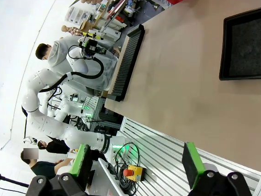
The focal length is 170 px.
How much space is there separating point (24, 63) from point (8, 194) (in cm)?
377.7

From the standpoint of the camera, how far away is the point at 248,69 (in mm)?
306

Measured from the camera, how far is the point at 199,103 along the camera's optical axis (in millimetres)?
439

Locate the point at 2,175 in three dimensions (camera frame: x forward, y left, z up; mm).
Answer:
(2474, 2733, -1637)

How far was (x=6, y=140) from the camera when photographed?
13.993 ft

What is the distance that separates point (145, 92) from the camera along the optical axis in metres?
0.732

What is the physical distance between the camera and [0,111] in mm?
4123

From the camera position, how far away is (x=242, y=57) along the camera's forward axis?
32.7 centimetres

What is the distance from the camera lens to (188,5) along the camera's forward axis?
61.2cm

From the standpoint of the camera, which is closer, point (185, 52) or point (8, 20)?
point (185, 52)

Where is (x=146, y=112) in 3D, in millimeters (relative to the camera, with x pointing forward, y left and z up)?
(679, -67, -60)

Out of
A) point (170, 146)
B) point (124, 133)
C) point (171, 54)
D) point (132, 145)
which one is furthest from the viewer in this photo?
point (124, 133)

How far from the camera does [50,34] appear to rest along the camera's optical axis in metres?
4.600

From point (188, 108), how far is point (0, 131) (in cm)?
590.5

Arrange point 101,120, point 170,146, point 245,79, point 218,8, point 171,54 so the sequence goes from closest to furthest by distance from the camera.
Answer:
point 245,79
point 218,8
point 171,54
point 170,146
point 101,120

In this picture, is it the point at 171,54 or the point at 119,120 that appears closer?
the point at 171,54

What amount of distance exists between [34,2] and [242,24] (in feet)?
18.918

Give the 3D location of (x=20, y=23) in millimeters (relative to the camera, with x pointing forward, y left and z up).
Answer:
(3973, 3453, 2341)

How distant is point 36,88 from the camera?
0.915m

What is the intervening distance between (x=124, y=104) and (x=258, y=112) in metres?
0.698

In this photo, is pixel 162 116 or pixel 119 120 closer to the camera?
pixel 162 116

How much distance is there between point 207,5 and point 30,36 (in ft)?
17.438

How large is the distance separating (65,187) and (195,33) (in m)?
0.598
